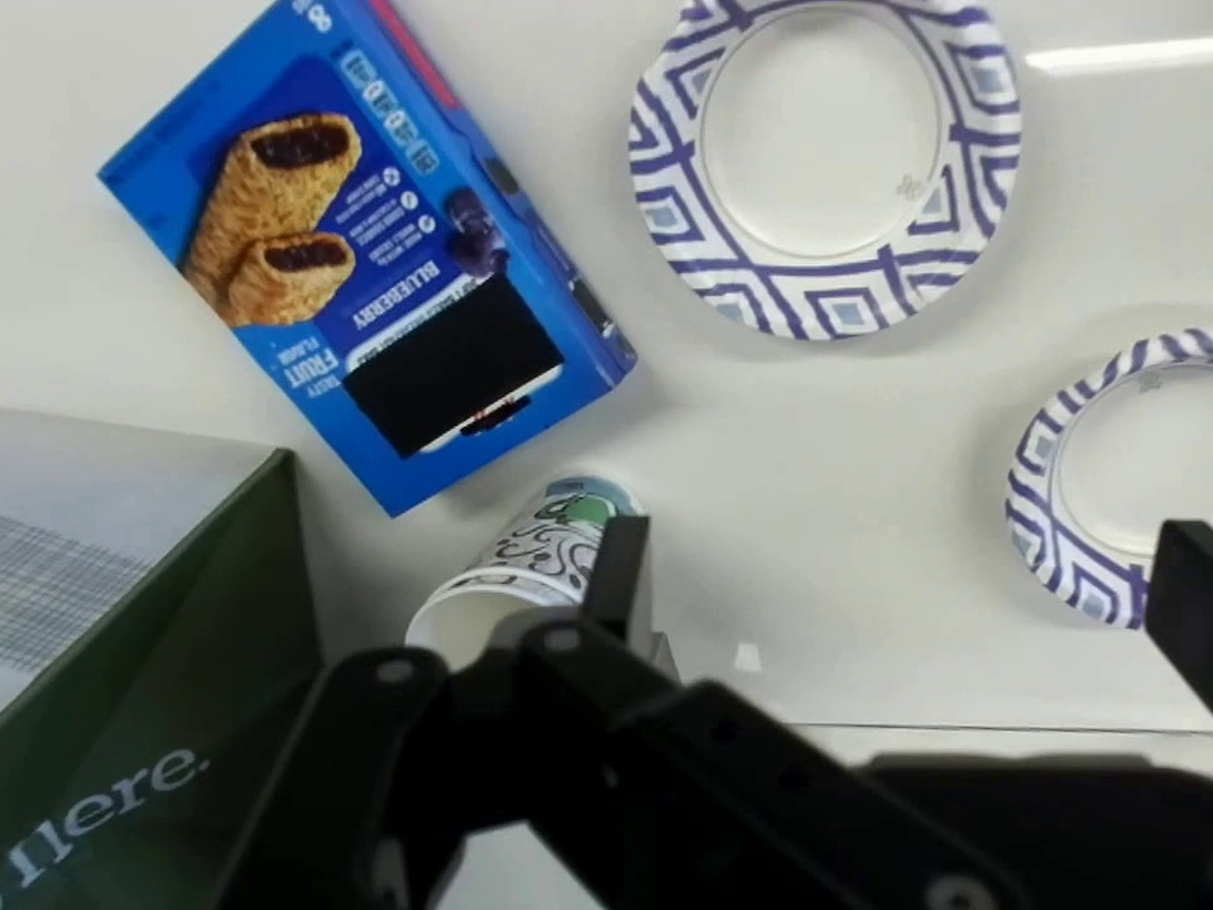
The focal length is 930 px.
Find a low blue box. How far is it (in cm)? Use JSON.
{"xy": [315, 185], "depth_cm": 38.4}
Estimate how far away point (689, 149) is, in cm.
38.1
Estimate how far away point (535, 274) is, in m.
0.391
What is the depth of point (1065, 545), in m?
0.436
